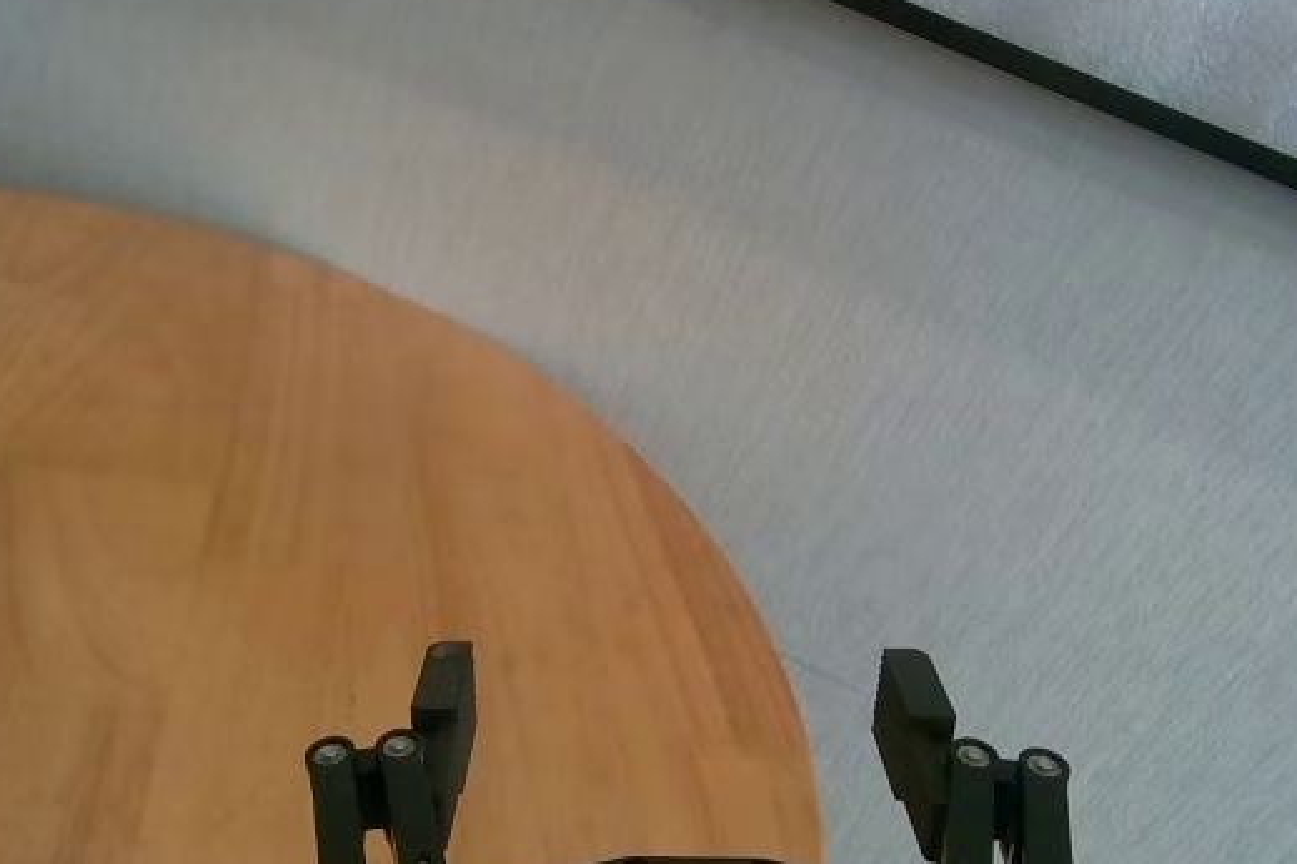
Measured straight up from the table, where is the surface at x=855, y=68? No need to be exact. 21 cm
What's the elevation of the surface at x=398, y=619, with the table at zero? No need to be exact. 0 cm
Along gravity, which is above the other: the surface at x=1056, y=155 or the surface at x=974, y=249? the surface at x=1056, y=155
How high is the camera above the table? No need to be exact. 25 cm
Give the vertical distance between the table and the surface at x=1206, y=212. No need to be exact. 21 cm
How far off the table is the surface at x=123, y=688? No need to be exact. 0 cm
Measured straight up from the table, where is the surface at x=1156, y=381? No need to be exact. 13 cm
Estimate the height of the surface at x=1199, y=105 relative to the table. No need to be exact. 25 cm
